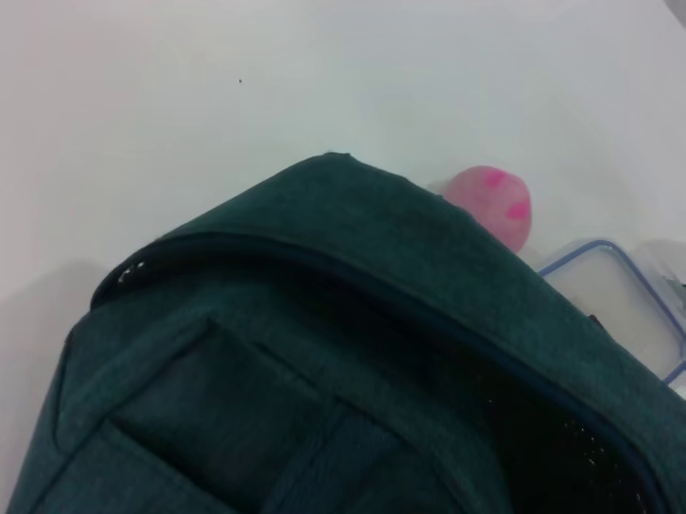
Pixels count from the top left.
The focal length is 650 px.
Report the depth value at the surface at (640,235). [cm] About 52.8 cm from the camera.
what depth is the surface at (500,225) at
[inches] 16.2 in or so.
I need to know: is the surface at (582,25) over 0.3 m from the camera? Yes
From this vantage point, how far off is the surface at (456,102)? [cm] Maybe 50.1 cm.
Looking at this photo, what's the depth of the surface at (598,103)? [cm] The surface at (598,103) sits about 59.8 cm away.
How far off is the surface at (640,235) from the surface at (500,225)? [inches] Roughly 7.2 in.
